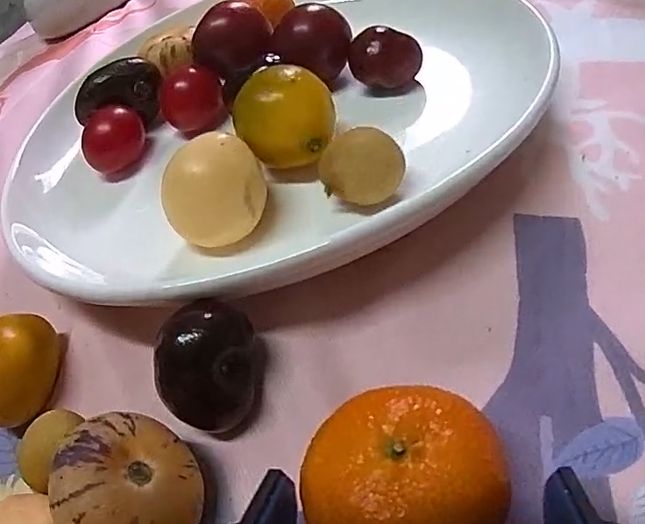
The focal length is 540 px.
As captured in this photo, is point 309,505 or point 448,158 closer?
point 309,505

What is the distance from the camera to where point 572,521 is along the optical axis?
82mm

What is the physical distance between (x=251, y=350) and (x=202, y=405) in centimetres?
2.0

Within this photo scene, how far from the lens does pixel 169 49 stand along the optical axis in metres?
0.262

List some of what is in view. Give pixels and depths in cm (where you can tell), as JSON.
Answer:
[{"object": "orange mandarin", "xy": [405, 486], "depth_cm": 9.3}, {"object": "white plate", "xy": [491, 123]}, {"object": "striped melon-like fruit", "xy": [127, 491], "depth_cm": 11.3}]

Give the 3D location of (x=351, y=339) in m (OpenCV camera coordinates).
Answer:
(0.009, 0.023, 0.159)

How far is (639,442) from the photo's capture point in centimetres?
11.4

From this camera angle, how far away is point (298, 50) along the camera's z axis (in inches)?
9.01

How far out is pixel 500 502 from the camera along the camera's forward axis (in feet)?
0.311

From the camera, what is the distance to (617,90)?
20.8 cm

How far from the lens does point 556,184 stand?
0.180m

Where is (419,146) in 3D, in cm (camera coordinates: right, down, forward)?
(3.6, -4.5, 20.4)

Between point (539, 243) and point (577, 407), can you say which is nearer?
point (577, 407)

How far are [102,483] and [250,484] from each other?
0.141 feet

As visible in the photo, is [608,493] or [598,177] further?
[598,177]

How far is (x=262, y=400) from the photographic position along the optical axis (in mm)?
153

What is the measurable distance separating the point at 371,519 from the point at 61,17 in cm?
57.4

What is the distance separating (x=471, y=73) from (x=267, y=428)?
0.571 feet
